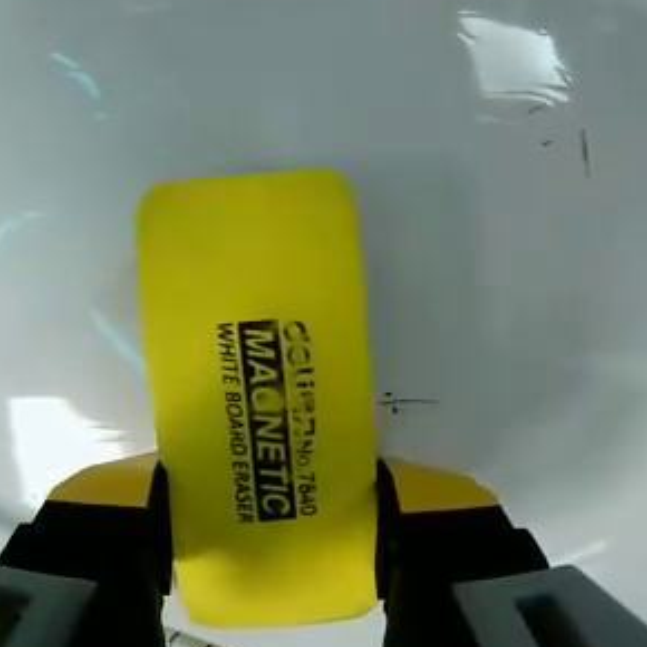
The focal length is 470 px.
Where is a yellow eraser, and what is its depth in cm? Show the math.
Location: (248, 259)
Edge pixels: (155, 408), (370, 393)
Size in pixels = sqrt((370 - 155)^2 + (408 - 393)^2) = 216 px
Physical size: about 4.5 cm
Depth = focal length * physical size / size in pixels = 470 * 4.5 / 216 = 9.8 cm
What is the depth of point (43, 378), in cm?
12.2
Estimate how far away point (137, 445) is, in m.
0.120
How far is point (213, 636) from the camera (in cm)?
11.1
